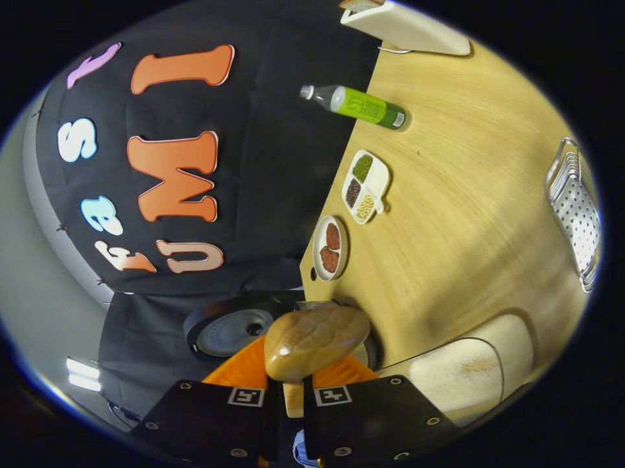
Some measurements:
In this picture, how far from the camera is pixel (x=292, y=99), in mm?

440 millimeters.

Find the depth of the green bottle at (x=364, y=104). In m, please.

0.271 meters.

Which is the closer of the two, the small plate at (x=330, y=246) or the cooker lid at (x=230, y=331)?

The cooker lid.

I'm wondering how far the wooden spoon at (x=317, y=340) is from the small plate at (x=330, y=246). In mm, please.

544 millimeters.

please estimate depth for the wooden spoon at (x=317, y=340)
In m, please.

0.082 meters.

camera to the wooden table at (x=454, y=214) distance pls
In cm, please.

24.7 centimeters.

